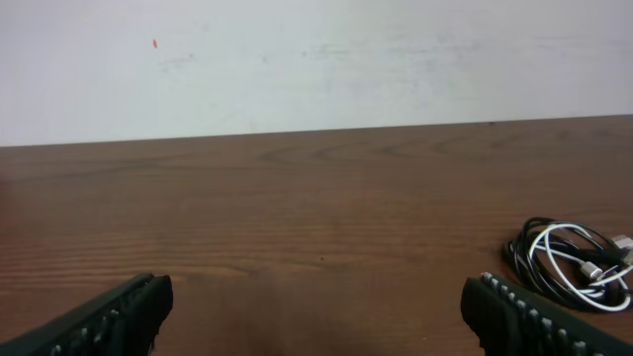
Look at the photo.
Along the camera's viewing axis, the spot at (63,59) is 20.2 in out.
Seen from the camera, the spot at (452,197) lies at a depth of 16.6 in.
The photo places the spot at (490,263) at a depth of 12.7 in.
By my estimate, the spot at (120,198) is 17.0 in from the camera.
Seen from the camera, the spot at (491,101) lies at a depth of 24.2 in.
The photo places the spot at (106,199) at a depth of 16.9 in.
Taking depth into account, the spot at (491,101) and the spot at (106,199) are 26.3 in apart.
